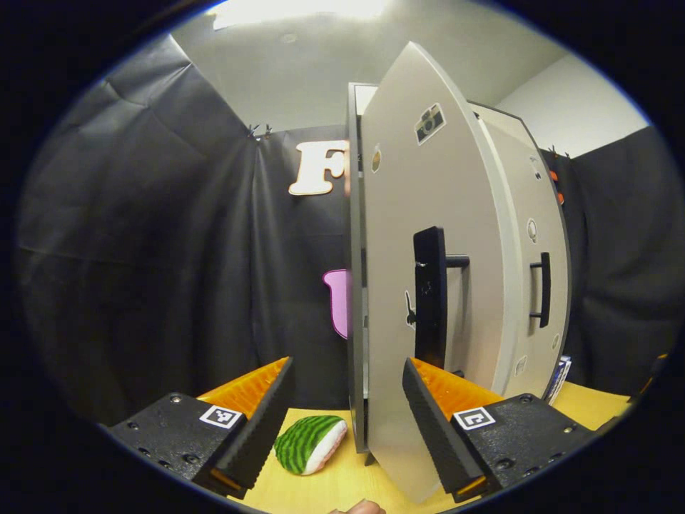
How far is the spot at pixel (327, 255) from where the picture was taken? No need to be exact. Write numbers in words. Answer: thirty-one inches
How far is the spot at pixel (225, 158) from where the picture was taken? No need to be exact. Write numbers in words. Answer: twenty-eight inches
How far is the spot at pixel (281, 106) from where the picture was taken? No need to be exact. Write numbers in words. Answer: thirty-nine inches
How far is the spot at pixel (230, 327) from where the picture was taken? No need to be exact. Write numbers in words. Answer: twenty-seven inches
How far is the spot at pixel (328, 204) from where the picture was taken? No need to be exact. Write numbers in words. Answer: thirty-two inches
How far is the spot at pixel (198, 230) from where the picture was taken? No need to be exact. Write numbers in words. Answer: twenty-three inches
